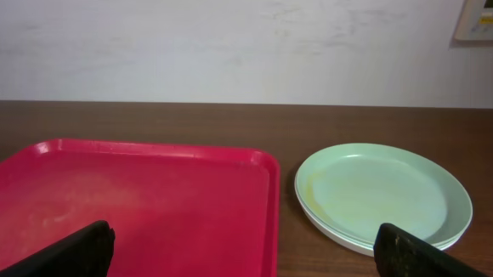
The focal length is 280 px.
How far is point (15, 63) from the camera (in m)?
0.635
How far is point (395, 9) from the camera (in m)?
0.510
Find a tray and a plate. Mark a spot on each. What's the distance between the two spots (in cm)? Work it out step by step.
Tray: at (185, 199), depth ≈ 35.5 cm
Plate: at (370, 185), depth ≈ 35.9 cm
Offset in the image plane ≈ 24.0 cm
Depth offset = 35.9 - 35.5 = 0.4 cm
Straight-line distance = √(offset in the image plane² + depth offset²) = √(24.0² + 0.4²) = 24.0 cm
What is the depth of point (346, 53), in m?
0.556
